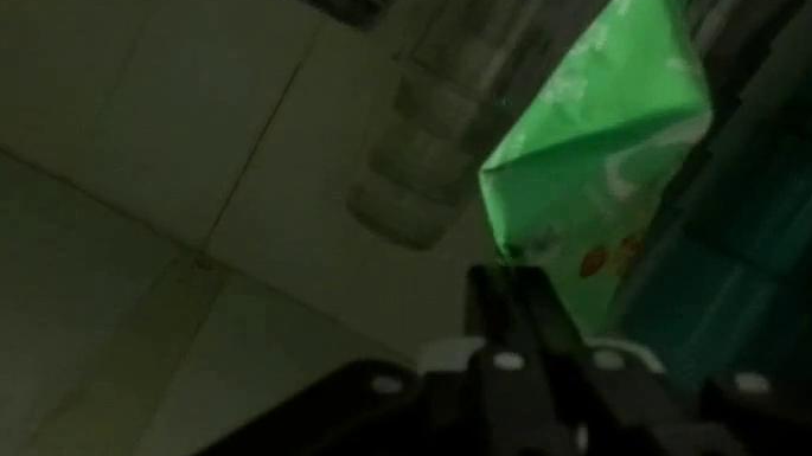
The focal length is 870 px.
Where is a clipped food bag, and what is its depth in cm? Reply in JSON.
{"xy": [592, 153], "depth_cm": 15.7}
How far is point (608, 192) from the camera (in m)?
0.162
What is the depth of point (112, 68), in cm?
46.2
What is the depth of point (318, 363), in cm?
41.6
